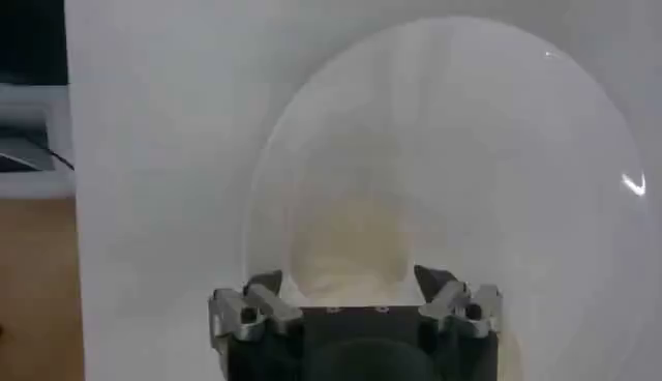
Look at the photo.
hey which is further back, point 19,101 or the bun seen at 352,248 Point 19,101 lies farther out.
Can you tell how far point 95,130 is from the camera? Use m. Depth: 0.218 meters.
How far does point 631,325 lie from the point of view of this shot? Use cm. 28.0 centimeters.
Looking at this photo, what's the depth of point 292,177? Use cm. It's 22.7 centimeters away.
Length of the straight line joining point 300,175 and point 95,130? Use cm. approx 13.7 centimeters
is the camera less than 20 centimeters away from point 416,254 no
